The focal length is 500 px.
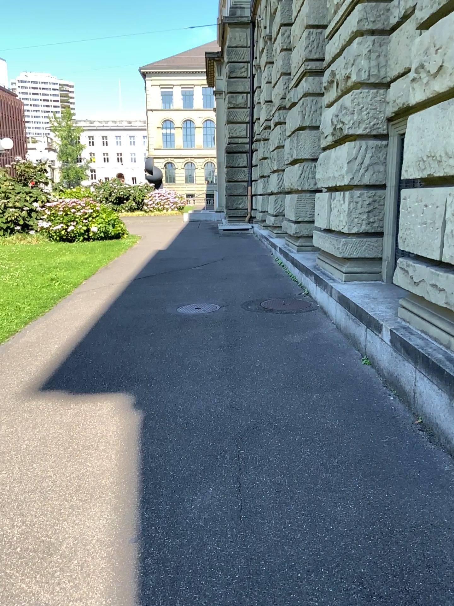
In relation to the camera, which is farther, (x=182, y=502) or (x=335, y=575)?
(x=182, y=502)

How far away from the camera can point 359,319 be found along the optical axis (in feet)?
15.6

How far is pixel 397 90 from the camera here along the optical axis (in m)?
4.70

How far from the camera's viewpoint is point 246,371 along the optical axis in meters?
4.12

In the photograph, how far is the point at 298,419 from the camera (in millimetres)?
3258

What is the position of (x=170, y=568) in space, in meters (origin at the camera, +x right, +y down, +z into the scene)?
(-0.22, 1.09, 2.03)

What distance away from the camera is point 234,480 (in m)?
2.62

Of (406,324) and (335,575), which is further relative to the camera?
(406,324)

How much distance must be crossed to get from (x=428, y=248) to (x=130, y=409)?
2.29 meters

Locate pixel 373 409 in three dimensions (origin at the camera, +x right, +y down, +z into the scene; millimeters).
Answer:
(975, 747, 3332)

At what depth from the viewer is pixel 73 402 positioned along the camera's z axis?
364cm

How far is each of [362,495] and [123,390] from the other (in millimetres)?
2026

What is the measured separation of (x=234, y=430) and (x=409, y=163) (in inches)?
84.2

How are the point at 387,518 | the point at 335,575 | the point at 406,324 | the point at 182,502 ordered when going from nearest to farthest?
1. the point at 335,575
2. the point at 387,518
3. the point at 182,502
4. the point at 406,324

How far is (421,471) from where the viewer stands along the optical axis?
2.61 metres

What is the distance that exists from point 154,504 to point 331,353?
7.97 ft

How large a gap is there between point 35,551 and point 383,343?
2.79m

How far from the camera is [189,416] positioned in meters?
3.37

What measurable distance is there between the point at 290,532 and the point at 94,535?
87 cm

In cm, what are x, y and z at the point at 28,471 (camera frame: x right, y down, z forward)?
(-108, 96, 276)

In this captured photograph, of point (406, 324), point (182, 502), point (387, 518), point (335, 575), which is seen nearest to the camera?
point (335, 575)

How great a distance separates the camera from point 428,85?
322 centimetres
